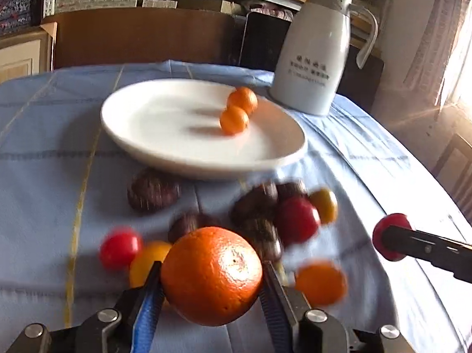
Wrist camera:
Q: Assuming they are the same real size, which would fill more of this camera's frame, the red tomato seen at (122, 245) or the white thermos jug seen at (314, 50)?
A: the red tomato
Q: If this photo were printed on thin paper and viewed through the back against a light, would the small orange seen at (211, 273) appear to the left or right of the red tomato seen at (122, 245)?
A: left
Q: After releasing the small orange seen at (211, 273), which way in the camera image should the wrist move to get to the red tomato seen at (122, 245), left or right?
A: left
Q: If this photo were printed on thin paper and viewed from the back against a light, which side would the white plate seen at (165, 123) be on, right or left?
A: right
